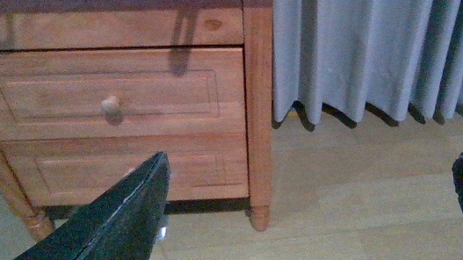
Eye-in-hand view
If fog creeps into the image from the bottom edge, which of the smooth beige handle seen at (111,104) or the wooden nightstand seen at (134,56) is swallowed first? the smooth beige handle
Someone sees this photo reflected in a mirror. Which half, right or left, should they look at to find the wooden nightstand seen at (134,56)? right
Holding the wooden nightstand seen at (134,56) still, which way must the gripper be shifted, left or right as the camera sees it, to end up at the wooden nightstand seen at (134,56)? left
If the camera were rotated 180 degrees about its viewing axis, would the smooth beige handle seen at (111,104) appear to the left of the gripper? no
